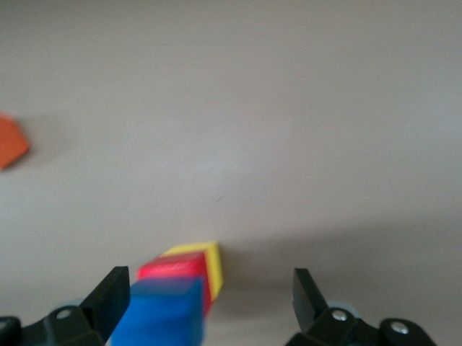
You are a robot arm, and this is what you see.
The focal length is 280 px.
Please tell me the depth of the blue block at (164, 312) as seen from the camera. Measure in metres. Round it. 0.17 m
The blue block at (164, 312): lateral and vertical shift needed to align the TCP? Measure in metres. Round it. left by 0.03 m / down by 0.02 m
